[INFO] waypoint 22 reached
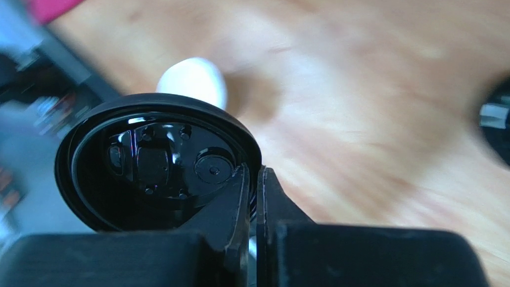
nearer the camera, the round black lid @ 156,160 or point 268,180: point 268,180
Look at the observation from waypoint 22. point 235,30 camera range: 17.2in
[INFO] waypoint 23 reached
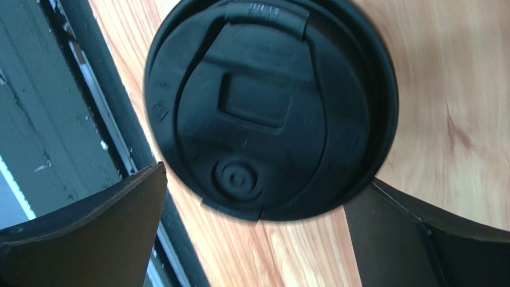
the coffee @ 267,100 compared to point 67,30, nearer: the coffee @ 267,100
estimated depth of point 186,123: 4.3in
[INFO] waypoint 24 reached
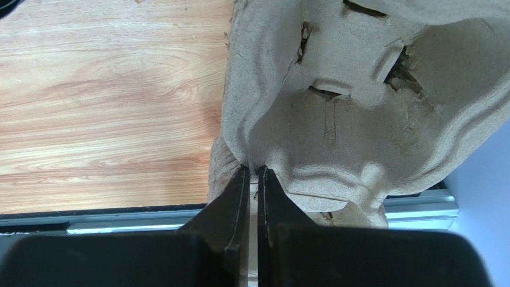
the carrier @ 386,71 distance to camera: 6.6in
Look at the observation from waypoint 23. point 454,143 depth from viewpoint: 7.2in
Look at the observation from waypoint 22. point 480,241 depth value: 13.4in
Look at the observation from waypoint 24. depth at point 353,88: 7.1in
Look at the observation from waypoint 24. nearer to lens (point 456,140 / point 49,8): point 456,140
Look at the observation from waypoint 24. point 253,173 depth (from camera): 5.3in
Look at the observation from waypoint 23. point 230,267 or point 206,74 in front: point 206,74
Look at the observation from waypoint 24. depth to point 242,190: 4.3in
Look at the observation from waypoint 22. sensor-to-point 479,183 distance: 13.1in
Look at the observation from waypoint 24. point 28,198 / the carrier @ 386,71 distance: 14.8in
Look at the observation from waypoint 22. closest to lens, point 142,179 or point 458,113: point 142,179
